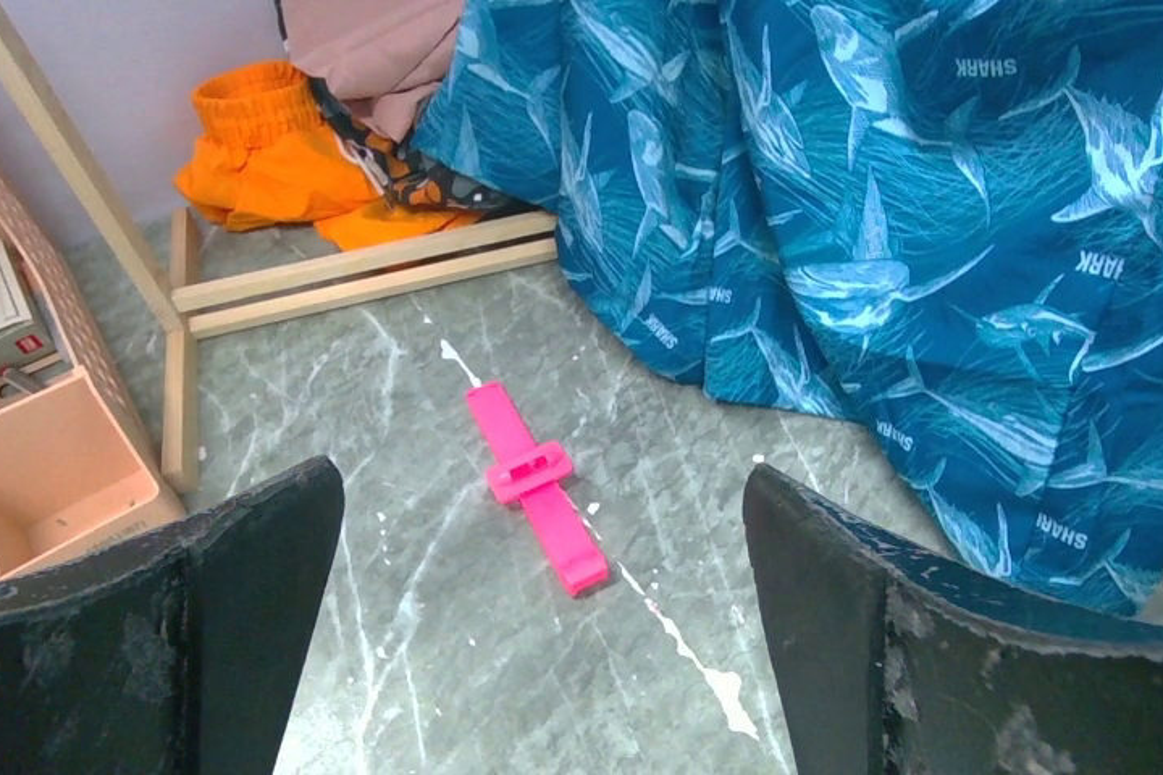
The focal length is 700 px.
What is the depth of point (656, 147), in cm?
40.9
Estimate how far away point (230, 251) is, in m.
0.576
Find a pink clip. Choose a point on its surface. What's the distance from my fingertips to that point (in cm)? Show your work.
Where the fingertips would meet: pixel (541, 474), depth: about 14.9 cm
Pink clip: pixel (530, 467), depth: about 42.8 cm
Ahead = object depth - fingertip depth = 42.8 - 14.9 = 27.9 cm
Right of the fingertips: about -1.8 cm
Down from the fingertips: about 2.9 cm
Straight-line distance = sqrt(ahead^2 + right^2 + down^2) = sqrt(27.9^2 + (-1.8)^2 + 2.9^2) = 28.1 cm
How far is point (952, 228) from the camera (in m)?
0.327
